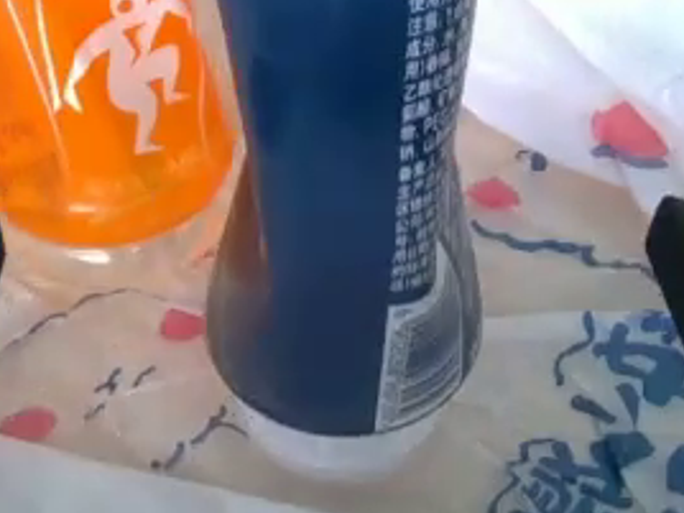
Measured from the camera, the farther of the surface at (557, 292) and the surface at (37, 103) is the surface at (557, 292).
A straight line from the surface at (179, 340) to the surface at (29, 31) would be 3 inches long.
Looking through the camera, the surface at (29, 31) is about 7 inches away.
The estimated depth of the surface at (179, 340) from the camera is 8 inches.
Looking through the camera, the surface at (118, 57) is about 7 inches away.
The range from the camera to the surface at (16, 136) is 7 inches.
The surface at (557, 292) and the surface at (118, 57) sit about 5 inches from each other.
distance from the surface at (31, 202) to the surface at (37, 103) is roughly 1 inch
